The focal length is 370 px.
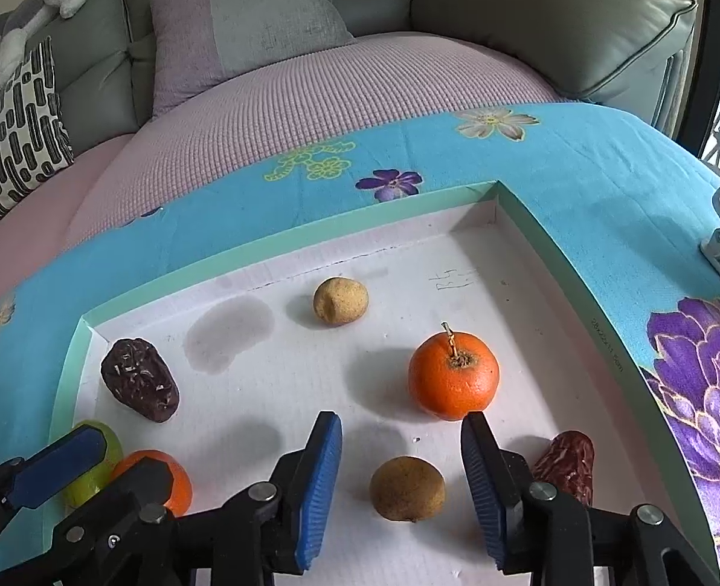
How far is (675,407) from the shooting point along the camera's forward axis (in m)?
0.120

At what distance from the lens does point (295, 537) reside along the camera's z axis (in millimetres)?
65

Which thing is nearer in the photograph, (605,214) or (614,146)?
(605,214)

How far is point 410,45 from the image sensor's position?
0.508 meters

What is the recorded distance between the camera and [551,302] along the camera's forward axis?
0.169 m

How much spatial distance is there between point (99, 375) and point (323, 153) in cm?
25.6

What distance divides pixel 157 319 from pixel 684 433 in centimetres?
30.8

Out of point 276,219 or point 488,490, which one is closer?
point 488,490

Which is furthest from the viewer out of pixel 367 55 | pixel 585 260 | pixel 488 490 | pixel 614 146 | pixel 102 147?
pixel 102 147

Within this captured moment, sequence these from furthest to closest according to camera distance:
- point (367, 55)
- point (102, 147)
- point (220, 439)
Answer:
point (102, 147)
point (367, 55)
point (220, 439)

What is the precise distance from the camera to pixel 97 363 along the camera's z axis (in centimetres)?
21.1

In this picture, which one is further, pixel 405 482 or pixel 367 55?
pixel 367 55

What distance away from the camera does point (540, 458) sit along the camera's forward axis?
11.7 centimetres

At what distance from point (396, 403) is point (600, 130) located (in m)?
0.325

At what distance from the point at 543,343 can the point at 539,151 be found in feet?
0.620

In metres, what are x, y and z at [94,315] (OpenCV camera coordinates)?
(-0.185, 0.010, 0.208)

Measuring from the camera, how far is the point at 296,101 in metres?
0.417

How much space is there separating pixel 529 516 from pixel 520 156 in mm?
271

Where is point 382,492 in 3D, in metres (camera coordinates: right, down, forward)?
(0.007, 0.069, 0.115)

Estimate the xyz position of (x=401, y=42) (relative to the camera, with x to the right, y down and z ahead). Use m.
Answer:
(0.058, -0.434, 0.530)

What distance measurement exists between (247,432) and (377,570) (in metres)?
0.087

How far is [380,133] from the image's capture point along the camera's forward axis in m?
0.322

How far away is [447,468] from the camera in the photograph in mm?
134
